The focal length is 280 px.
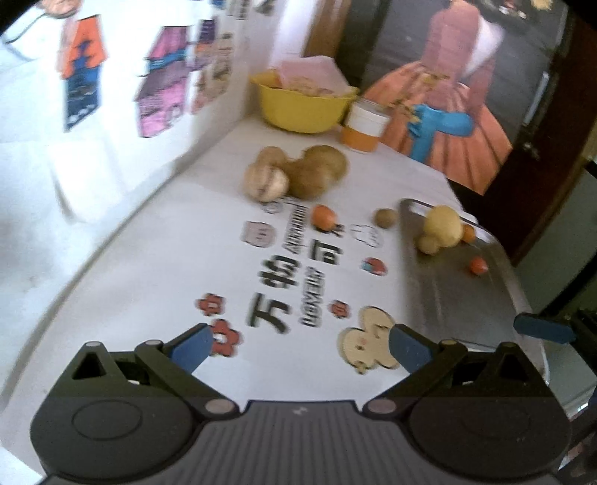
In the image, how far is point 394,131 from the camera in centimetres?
80.6

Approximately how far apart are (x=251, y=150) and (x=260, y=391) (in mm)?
360

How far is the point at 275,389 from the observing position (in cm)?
17.2

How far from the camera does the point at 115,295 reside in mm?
182

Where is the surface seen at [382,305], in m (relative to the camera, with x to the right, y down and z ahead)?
(0.077, 0.043, 0.253)

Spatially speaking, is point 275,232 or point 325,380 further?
point 275,232

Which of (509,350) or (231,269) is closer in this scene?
(509,350)

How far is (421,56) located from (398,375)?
0.867 meters

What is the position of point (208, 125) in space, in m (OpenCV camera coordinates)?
(-0.130, -0.188, 0.342)

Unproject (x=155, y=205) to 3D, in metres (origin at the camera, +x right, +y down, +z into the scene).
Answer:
(-0.156, -0.058, 0.266)

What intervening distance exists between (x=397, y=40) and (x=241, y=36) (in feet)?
1.837

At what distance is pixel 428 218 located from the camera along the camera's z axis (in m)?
0.342

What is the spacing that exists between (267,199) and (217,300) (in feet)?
0.467

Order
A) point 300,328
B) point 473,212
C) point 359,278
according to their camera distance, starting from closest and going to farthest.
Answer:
1. point 300,328
2. point 359,278
3. point 473,212

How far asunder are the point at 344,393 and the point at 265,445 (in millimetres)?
153

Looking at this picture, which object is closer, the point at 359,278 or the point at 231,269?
the point at 231,269

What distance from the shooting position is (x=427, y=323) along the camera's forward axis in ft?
0.822

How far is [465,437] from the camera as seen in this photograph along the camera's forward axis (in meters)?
0.042

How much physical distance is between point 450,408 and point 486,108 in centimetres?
100.1

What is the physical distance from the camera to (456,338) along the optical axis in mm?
245

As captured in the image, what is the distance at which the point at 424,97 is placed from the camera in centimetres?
70.1

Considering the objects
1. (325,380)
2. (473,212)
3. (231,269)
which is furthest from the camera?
(473,212)

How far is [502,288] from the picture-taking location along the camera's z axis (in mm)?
325
